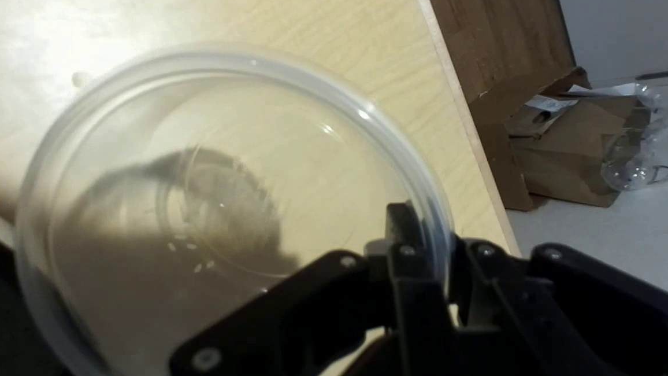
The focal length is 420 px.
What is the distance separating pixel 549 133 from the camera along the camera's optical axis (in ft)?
4.85

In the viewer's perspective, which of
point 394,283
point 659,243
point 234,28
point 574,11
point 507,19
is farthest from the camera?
point 574,11

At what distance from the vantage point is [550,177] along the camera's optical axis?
1.45m

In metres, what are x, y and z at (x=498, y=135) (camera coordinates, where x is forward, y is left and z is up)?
(1.417, -0.548, 0.175)

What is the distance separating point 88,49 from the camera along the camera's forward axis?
271 millimetres

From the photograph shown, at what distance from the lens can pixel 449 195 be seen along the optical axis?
1.461ft

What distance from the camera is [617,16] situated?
77.39 inches

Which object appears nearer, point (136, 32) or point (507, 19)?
point (136, 32)

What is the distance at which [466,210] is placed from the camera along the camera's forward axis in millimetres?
463

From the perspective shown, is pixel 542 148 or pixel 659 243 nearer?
pixel 659 243

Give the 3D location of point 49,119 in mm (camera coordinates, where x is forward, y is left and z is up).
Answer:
(263, 177, 43)

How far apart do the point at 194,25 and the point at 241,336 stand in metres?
0.27

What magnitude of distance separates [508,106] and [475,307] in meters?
1.54

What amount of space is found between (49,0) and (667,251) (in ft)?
4.55

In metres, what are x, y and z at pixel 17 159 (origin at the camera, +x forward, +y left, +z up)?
(0.257, 0.192, 0.017)

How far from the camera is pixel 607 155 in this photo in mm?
1332

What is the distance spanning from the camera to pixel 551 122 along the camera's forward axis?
1482mm

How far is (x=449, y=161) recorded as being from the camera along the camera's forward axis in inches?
17.37

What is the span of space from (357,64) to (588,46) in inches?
87.91

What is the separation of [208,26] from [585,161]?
1360 millimetres

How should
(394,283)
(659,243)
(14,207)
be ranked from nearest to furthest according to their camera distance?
(394,283)
(14,207)
(659,243)

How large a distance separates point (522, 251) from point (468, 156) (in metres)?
1.01
